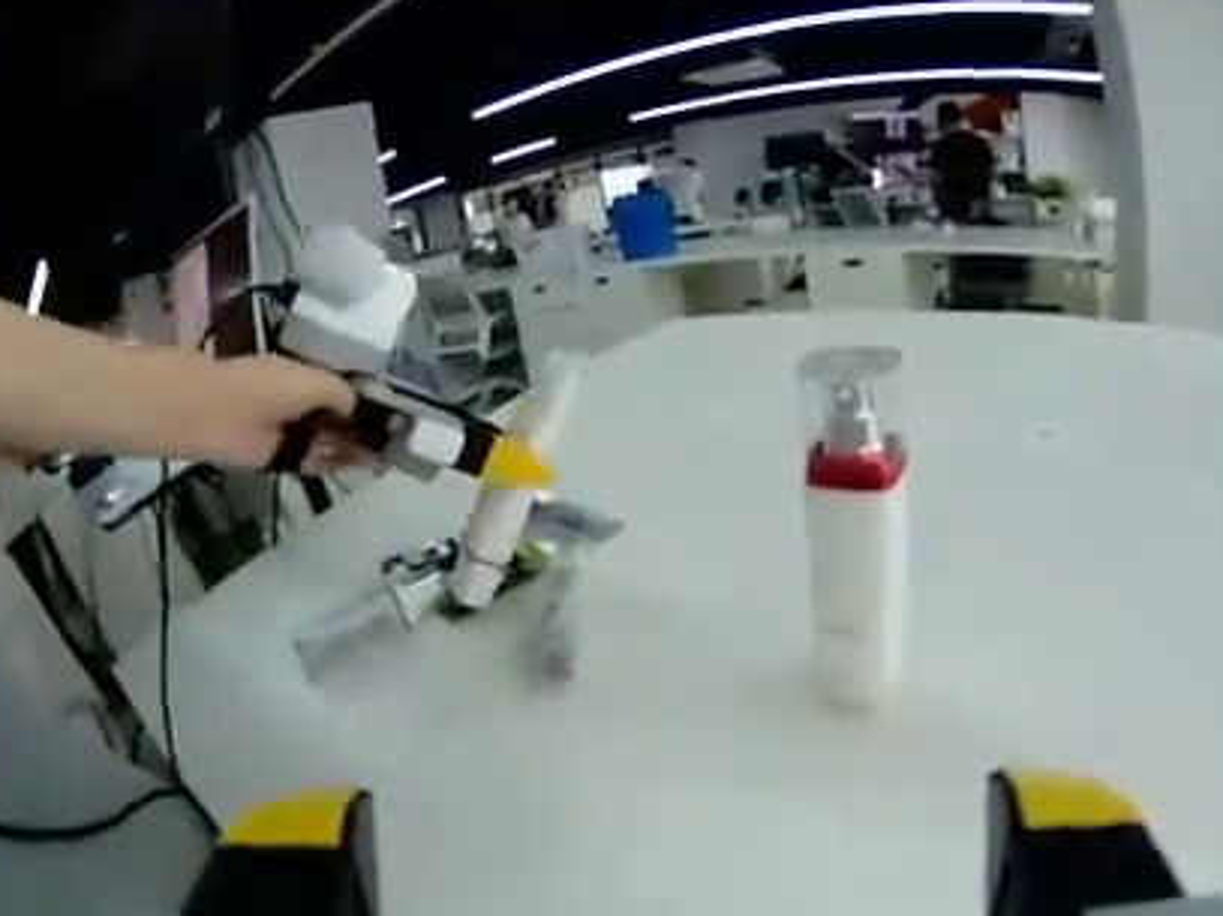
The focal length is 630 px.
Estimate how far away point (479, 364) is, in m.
3.394
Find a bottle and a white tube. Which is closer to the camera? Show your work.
Bottle: pixel (854, 445), depth ≈ 23.5 cm
White tube: pixel (500, 512), depth ≈ 38.7 cm
Compare the depths: 23.5 < 38.7
Closer to the camera: bottle
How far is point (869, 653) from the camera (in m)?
0.269
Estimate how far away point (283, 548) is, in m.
0.576
